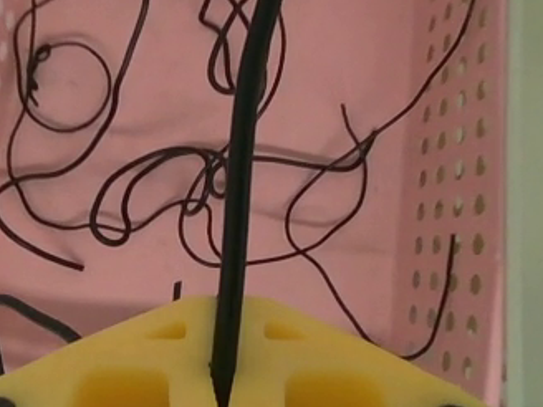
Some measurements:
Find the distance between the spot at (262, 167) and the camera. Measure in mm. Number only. 304
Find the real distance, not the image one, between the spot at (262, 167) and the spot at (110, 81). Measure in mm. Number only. 82
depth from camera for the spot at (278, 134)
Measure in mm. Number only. 307
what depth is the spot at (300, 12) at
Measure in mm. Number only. 314
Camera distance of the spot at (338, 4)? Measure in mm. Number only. 317
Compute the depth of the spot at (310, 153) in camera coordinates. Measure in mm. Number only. 309
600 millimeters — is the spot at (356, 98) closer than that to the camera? yes
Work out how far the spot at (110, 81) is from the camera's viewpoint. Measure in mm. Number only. 292
